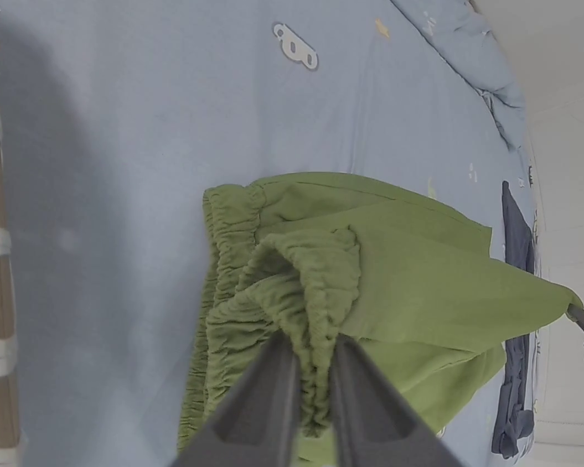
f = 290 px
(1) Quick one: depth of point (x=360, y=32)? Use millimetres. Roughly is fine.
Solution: Somewhere near 278 millimeters.
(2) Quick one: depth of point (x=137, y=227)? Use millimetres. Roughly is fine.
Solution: Somewhere near 138 millimeters.
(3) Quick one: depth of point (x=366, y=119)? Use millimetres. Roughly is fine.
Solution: Somewhere near 263 millimeters.
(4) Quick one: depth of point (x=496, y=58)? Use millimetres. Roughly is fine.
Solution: Somewhere near 540 millimeters.
